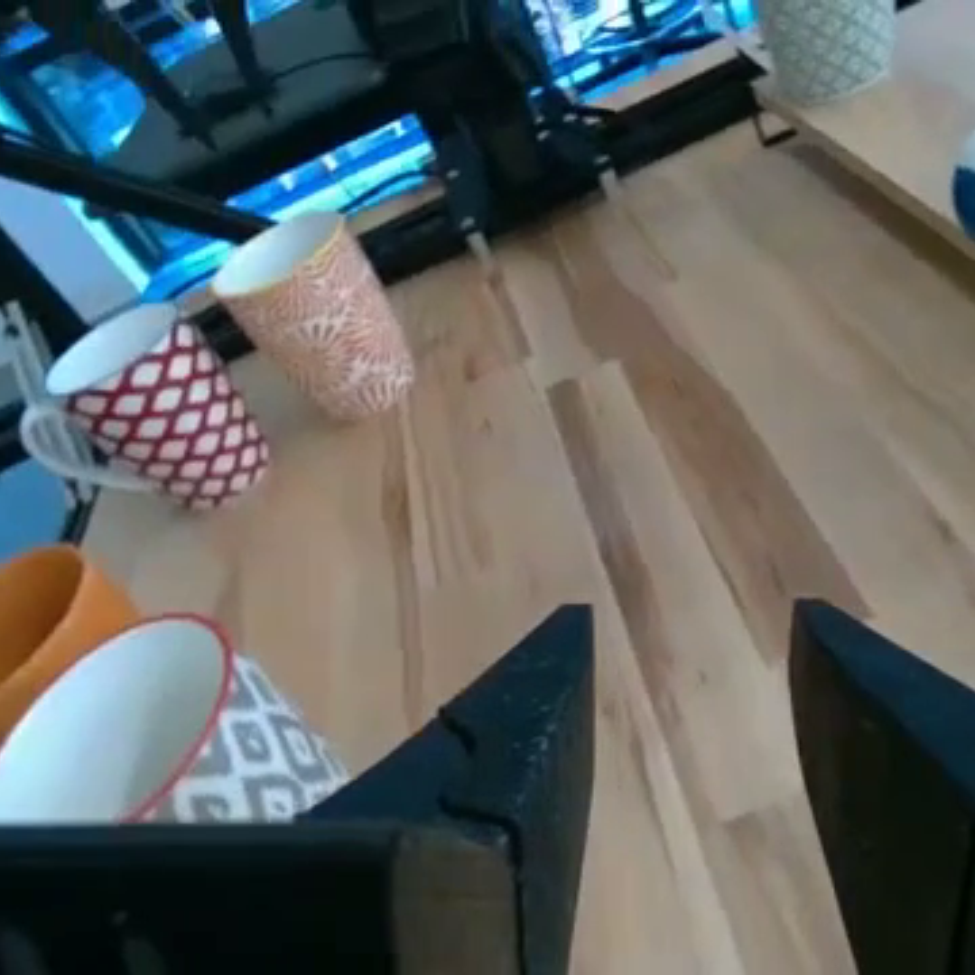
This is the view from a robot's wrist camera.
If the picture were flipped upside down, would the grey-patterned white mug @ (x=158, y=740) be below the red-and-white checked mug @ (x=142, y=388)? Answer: no
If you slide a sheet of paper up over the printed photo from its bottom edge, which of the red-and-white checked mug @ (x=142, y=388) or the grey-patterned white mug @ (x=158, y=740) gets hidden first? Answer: the grey-patterned white mug
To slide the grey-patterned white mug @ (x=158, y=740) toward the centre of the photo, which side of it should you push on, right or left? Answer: left
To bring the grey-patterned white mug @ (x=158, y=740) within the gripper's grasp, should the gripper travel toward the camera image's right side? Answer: no
